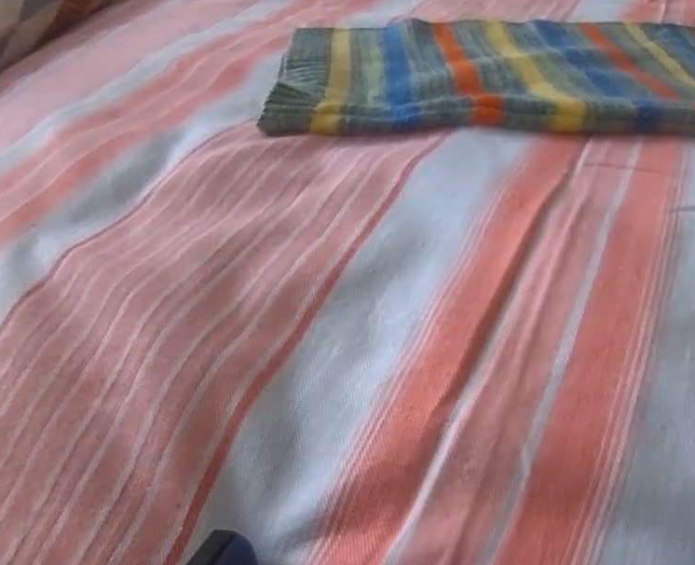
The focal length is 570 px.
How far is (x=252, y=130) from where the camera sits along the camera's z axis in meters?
0.21

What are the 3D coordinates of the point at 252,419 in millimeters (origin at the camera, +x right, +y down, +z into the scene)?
(-21, 29, 122)

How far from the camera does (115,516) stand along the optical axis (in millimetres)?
109

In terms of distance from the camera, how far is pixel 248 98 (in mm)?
238

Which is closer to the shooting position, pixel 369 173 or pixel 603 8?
pixel 369 173

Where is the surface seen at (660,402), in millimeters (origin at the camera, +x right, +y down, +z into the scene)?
(67, 25, 108)

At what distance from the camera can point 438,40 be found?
26.4 cm

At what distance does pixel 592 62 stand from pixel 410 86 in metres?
0.09

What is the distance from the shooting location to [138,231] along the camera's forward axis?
176 millimetres

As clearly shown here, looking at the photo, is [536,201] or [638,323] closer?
[638,323]

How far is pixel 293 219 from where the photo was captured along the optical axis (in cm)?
17.1

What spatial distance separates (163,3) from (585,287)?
0.42 meters

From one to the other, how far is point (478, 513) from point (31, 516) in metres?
0.10

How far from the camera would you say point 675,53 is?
0.25 meters

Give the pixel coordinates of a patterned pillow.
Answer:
(1,9)

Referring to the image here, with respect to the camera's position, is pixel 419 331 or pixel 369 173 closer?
pixel 419 331

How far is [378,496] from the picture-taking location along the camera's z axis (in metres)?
0.10
